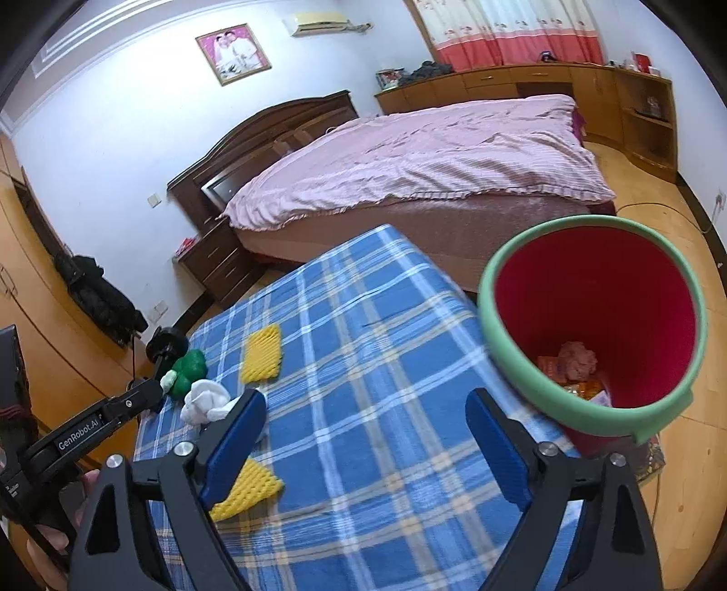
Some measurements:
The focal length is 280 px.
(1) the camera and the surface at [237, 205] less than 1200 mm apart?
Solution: No
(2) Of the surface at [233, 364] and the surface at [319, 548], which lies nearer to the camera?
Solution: The surface at [319, 548]
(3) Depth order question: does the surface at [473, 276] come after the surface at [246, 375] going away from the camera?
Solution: Yes
